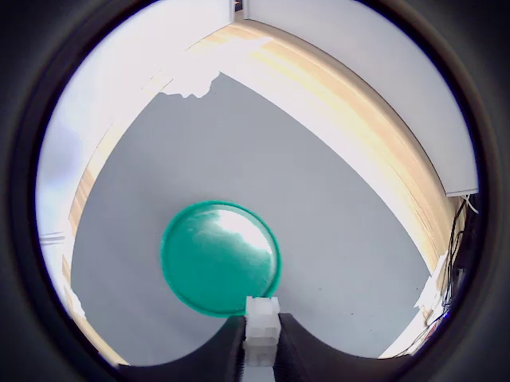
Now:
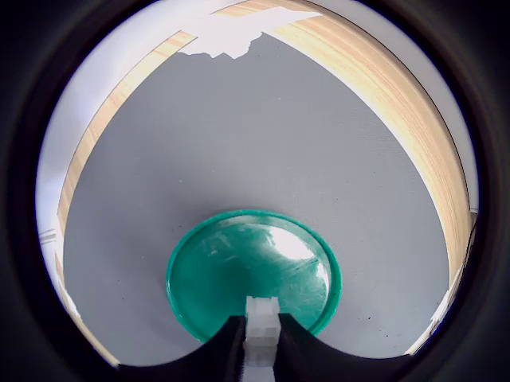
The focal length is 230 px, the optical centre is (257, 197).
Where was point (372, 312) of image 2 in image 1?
[325, 288]
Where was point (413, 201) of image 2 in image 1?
[350, 192]
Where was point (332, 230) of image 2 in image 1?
[271, 217]
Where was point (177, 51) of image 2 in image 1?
[159, 91]
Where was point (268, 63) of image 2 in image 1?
[223, 99]
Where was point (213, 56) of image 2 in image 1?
[184, 96]
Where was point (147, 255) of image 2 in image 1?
[145, 243]
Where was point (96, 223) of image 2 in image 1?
[106, 224]
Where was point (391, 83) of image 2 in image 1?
[331, 95]
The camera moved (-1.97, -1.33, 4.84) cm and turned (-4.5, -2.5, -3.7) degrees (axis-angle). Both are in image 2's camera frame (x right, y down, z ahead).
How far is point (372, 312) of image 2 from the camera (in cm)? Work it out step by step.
Match in image 1: (325, 288)
Lens distortion: too large to triangulate
Depth: about 9.9 cm
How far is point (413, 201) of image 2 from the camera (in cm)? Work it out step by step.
Match in image 1: (350, 192)
Lens distortion: too large to triangulate
Depth: about 10.0 cm
